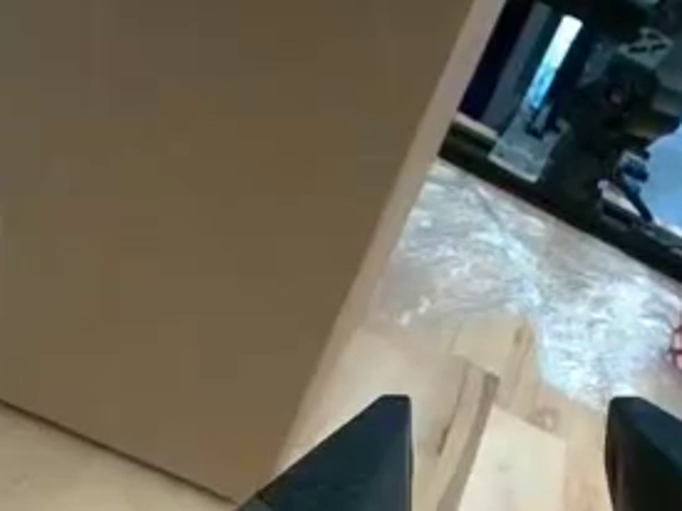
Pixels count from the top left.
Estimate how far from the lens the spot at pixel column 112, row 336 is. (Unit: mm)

287

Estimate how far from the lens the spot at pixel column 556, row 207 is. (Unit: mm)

739

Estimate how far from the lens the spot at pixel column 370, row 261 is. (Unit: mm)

264

